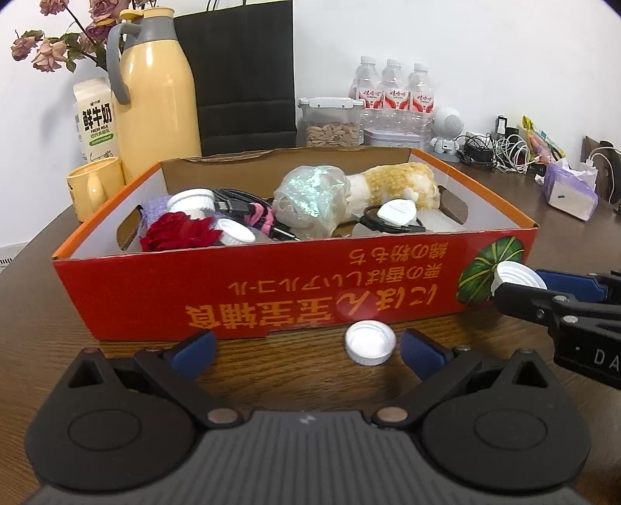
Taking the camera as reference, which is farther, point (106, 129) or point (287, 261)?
point (106, 129)

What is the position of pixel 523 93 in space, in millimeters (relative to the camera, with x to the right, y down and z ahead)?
(626, -484, 566)

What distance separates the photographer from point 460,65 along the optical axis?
53.5 centimetres

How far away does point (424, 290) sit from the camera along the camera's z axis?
0.171m

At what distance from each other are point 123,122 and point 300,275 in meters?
0.385

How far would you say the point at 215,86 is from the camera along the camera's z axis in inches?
17.60

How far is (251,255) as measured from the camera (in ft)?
0.456

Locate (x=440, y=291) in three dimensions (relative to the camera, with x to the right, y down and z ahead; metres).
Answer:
(0.085, 0.021, 0.174)

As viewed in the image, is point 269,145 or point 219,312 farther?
point 269,145

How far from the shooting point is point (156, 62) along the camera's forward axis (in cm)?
30.2

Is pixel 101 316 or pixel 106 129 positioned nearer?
pixel 101 316

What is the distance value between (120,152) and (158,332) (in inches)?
13.89

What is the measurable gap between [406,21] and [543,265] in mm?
605

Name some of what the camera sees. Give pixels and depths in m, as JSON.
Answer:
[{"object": "small cap", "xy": [370, 342], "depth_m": 0.164}, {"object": "table", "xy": [295, 365], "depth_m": 0.162}]

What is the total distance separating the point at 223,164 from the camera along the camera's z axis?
0.329 m

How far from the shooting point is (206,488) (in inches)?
1.44

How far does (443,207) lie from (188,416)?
0.298 m

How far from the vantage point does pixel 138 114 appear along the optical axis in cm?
32.6
